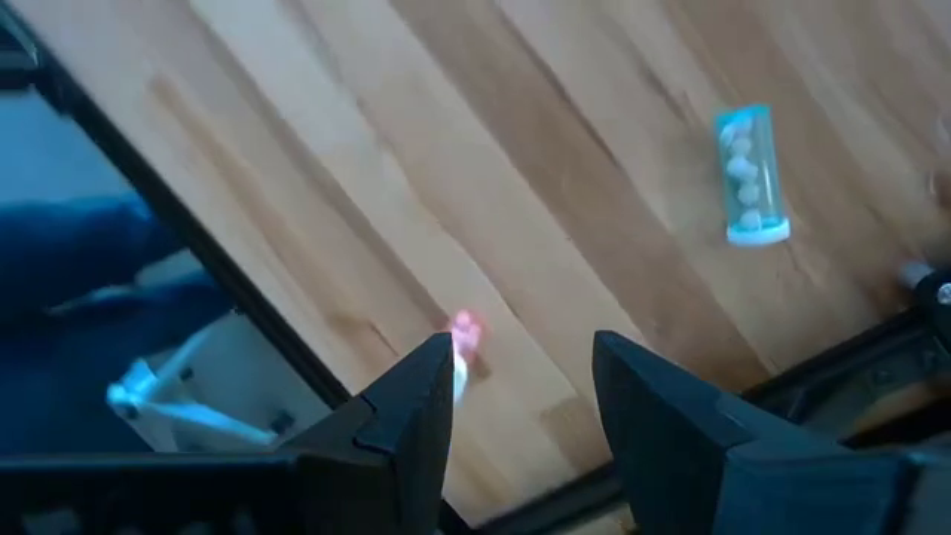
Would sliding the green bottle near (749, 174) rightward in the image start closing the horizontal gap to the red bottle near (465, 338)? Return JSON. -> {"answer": "no"}
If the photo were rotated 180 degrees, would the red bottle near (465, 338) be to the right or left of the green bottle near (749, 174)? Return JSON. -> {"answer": "right"}
